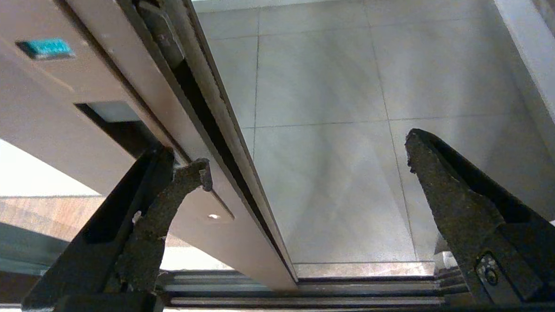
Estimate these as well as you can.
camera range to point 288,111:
149 centimeters
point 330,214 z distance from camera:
128 centimeters
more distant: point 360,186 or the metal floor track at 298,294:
Point 360,186
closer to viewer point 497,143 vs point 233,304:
Point 233,304
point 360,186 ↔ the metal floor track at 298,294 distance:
51 centimeters
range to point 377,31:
162 centimeters
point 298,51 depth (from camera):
163 centimeters
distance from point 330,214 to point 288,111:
54 centimeters
